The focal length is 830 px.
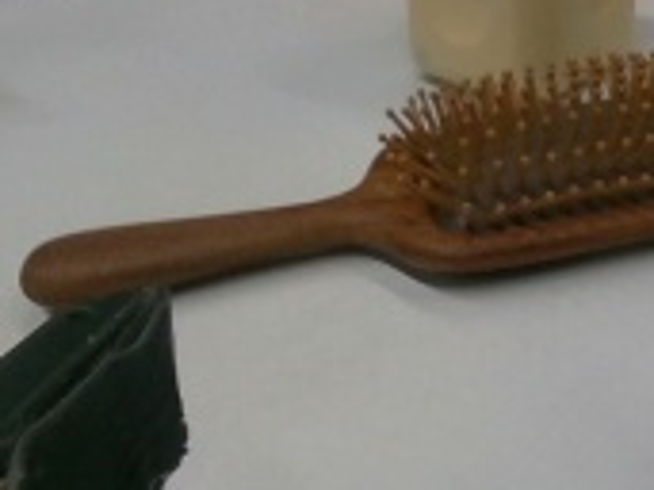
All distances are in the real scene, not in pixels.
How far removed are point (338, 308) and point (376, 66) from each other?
188 millimetres

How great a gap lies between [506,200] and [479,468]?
8.8 centimetres

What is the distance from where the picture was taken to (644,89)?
0.26 m

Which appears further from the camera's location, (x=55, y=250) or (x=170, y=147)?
(x=170, y=147)

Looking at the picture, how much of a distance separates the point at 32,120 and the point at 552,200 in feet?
0.85

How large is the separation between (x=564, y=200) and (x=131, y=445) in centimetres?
18.6

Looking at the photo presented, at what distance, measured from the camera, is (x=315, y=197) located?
308 millimetres

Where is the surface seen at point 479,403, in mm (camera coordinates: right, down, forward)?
(39, 40, 207)

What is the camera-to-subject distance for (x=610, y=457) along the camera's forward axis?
185 mm

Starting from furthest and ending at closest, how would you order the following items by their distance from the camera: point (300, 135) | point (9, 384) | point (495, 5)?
point (300, 135) > point (495, 5) > point (9, 384)

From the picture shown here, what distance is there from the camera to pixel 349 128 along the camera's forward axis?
1.154 ft

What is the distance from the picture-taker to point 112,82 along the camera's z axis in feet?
1.41

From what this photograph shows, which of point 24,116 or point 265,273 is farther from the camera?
point 24,116

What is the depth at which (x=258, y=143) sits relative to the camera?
0.35m

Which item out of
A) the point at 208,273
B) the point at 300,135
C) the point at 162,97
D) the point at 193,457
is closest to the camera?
the point at 193,457

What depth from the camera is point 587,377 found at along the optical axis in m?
0.21

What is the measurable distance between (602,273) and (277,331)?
3.88 inches

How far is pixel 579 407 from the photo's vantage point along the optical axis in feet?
0.65

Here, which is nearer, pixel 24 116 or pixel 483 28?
pixel 483 28

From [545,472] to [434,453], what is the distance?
27mm

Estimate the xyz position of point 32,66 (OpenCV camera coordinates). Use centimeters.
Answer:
(-15.2, -9.3, 46.4)

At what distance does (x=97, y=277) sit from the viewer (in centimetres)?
25.8

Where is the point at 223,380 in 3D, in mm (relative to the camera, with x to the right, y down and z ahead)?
(-27, 37, 230)
